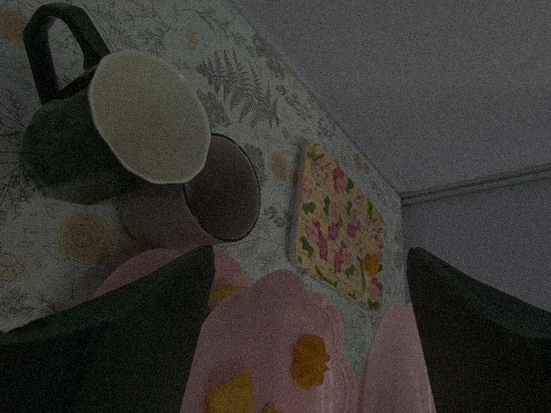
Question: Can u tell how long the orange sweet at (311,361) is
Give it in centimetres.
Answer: Roughly 4.2 centimeters

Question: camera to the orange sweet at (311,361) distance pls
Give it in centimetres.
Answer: Roughly 30.8 centimeters

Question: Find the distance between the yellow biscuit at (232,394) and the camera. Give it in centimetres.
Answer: Roughly 23.9 centimeters

